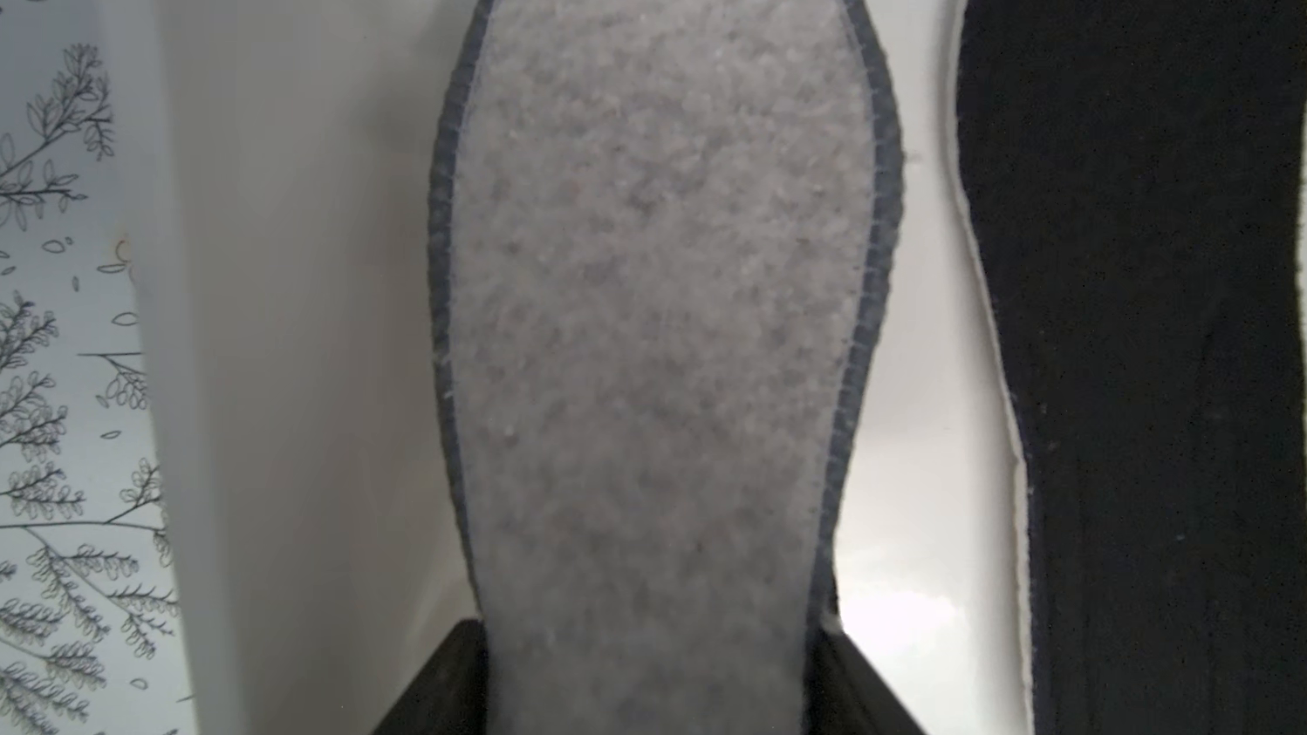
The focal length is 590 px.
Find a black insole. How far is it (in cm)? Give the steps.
Location: (1137, 43)
Edges: (994, 314), (1298, 311)
Span in the image = sqrt((1298 - 994)^2 + (314 - 311)^2) = 304 px
Actual span ≈ 6.6 cm
Depth = focal length * actual span / span in the image = 590 * 6.6 / 304 = 12.8 cm
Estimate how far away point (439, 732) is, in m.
0.072
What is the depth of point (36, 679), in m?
0.150
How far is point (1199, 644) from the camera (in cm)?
12.7
